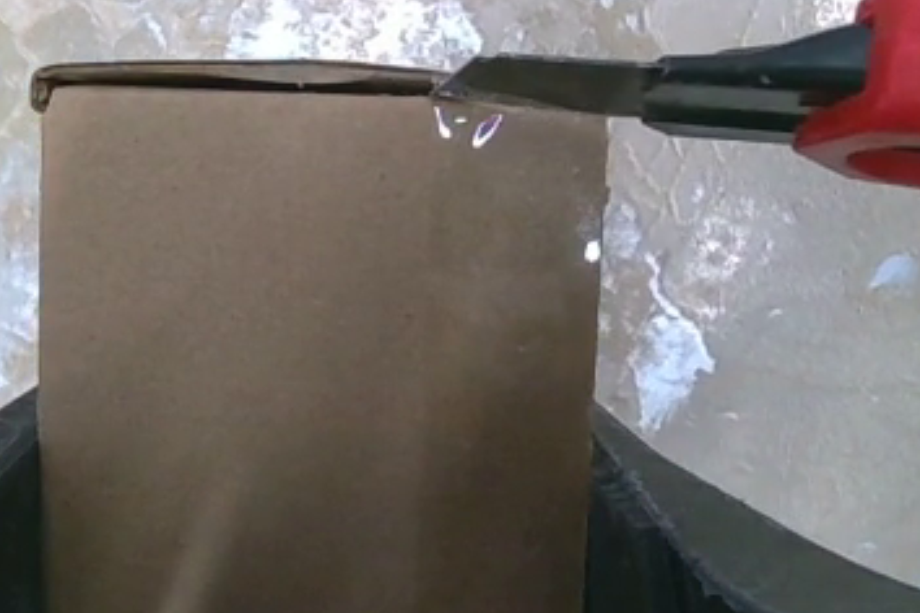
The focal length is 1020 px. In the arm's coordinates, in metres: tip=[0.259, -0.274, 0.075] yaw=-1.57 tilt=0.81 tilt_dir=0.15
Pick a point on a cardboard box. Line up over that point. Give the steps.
Cardboard box: at (318, 331)
Going straight down, the gripper lands at: (316, 396)
Offset right in the picture ~ 0.009 m
Offset up in the picture ~ 0.015 m
Picture right, in the arm's axes = (cos(yaw), sin(yaw)) = (cos(-1.57), sin(-1.57)) = (0.001, -1.000)
Picture up, in the arm's axes = (-sin(yaw), cos(yaw)) = (1.000, 0.001)
Move = offset right * picture right + offset up * picture up = 0.009 * (0.001, -1.000) + 0.015 * (1.000, 0.001) = (0.015, -0.009) m
Goal = tip + move = (0.259, -0.274) + (0.015, -0.009) = (0.274, -0.283) m
Distance to move = sqrt(0.015**2 + (-0.009)**2) = 0.017 m
Lined up already (within 0.02 m)? 0.017 < 0.02, so yes
